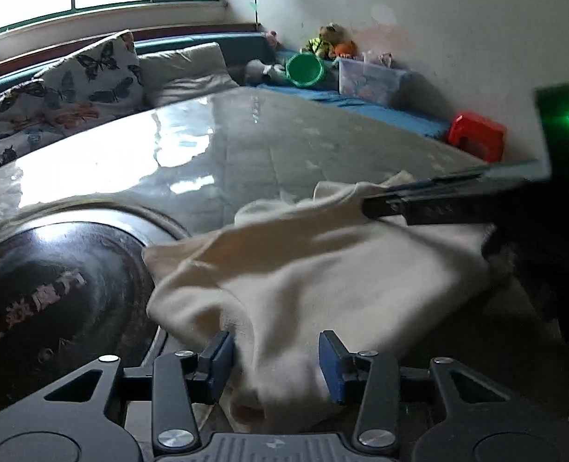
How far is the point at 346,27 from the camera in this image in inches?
84.38

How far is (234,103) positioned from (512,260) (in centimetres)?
55.1

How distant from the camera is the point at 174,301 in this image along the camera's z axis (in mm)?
190

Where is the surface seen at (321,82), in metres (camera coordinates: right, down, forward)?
(0.251, -1.006, 2.175)

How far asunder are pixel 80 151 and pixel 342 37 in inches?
90.92

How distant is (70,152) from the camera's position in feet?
1.374

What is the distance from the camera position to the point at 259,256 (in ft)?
0.720

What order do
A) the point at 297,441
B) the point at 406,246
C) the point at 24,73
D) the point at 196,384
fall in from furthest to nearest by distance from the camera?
the point at 24,73
the point at 406,246
the point at 196,384
the point at 297,441

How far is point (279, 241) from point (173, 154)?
0.244 m

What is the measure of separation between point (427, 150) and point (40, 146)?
1.570m

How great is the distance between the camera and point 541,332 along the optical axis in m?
0.204

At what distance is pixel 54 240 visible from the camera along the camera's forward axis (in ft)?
0.846

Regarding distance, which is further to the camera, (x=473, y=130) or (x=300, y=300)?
(x=473, y=130)

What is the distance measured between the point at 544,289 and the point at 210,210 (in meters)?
0.277

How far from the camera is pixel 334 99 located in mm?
1947

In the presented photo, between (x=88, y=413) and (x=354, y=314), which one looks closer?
(x=88, y=413)

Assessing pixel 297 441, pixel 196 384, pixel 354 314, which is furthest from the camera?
pixel 354 314

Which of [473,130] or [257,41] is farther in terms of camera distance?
[257,41]

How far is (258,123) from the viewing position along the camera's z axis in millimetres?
519

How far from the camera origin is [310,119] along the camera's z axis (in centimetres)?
55.1

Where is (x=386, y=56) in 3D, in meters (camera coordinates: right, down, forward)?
(0.621, -1.076, 1.859)

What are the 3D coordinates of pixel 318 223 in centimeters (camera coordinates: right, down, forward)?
(2.5, -0.5, 25.0)

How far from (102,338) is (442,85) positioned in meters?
2.252
